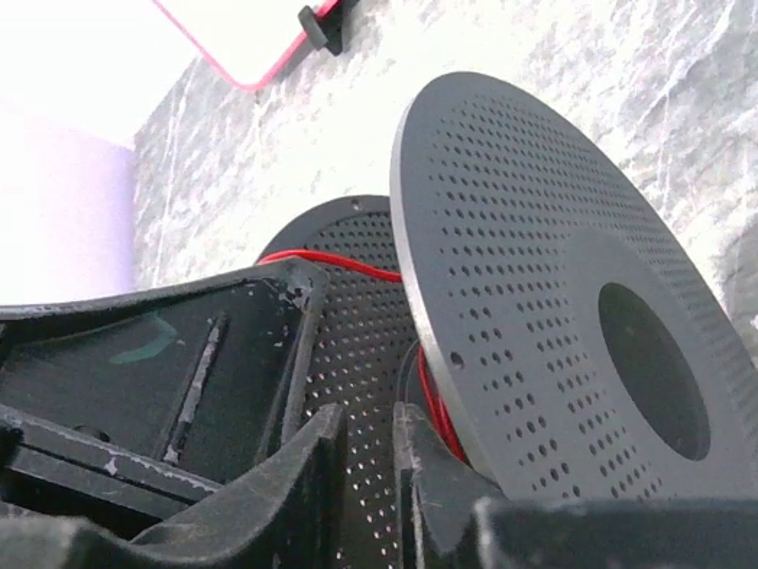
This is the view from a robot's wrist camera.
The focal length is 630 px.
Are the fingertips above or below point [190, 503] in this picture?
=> Above.
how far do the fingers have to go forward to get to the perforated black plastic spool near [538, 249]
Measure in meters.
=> Approximately 0.040 meters.
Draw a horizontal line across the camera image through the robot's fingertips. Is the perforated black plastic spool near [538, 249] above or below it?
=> Above.
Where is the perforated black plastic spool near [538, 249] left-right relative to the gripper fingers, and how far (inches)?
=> Right by 1.7 inches.
